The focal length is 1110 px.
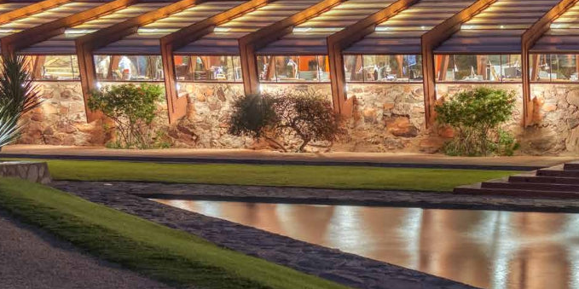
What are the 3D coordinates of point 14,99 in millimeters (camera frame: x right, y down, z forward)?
(-5658, -920, 23745)

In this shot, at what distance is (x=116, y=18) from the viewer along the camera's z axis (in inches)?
1680

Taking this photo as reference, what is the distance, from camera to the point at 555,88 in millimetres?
33053

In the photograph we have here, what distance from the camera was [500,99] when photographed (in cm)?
3261

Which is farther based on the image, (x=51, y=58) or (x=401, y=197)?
(x=51, y=58)

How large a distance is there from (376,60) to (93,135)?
10.2 m

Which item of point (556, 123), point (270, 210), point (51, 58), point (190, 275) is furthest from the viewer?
point (51, 58)

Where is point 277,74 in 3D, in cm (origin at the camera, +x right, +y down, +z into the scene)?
(-38, -230, 3707)

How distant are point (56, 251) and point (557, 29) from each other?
25.9 m

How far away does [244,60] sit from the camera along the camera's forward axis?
36695 millimetres

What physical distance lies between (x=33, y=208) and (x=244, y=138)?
71.4 ft

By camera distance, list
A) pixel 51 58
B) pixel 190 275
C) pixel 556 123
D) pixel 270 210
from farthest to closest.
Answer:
pixel 51 58, pixel 556 123, pixel 270 210, pixel 190 275

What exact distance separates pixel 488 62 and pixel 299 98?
5.95m

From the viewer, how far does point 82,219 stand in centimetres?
1420

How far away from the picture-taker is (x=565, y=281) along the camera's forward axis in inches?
475

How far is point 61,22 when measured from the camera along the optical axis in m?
41.4

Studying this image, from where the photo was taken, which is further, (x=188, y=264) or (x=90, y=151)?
(x=90, y=151)

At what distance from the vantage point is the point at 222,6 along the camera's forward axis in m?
43.5

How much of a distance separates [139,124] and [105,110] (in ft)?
3.92

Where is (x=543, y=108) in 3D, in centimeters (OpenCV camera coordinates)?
(764, -109, 3309)

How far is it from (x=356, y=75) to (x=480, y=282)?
23.9 m

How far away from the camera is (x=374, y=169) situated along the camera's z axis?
89.8 feet

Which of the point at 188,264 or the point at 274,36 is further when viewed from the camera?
the point at 274,36
